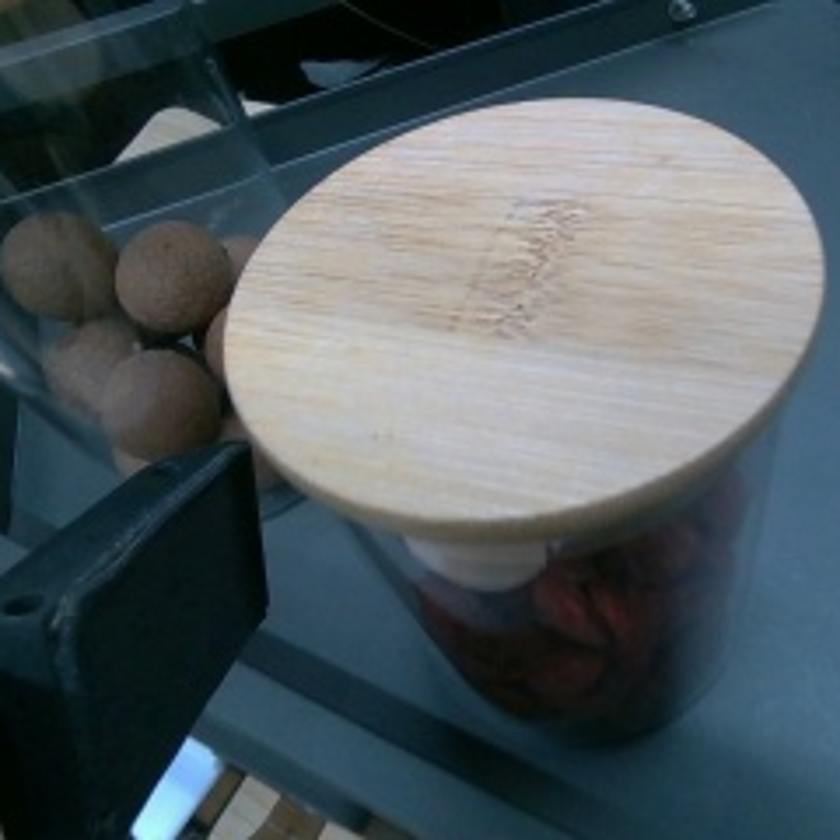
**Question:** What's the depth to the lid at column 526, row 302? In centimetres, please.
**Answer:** ~8.2 centimeters

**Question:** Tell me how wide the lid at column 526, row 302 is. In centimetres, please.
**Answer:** ~6.3 centimeters

